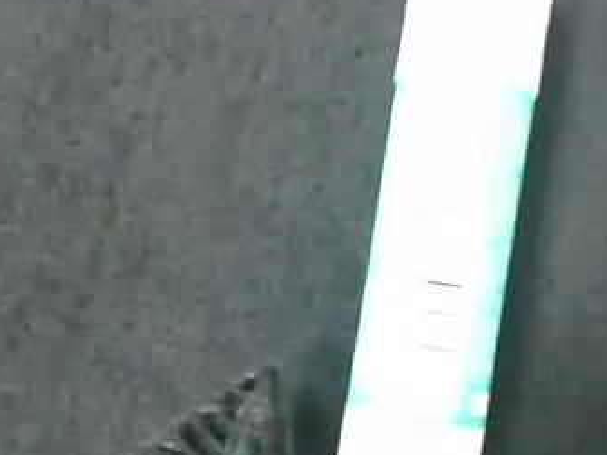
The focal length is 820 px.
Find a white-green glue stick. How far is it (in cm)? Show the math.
Position in the image: (444, 223)
Edge pixels: (377, 204), (515, 226)
Size in pixels = √((515 − 377)² + (226 − 204)²) = 140 px
True size ≈ 2.4 cm
Distance from the camera = focal length × true size ÷ size in pixels = 820 × 2.4 ÷ 140 = 14.1 cm
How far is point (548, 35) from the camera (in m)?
0.16
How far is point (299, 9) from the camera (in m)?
0.16
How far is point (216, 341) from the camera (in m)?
0.15
